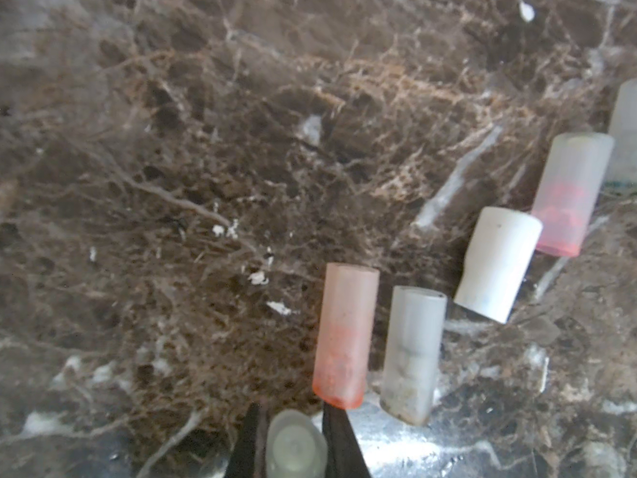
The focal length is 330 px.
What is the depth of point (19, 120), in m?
0.081
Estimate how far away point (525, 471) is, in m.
0.122
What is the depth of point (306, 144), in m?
0.096
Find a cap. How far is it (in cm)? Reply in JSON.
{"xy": [296, 464], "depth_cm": 7.0}
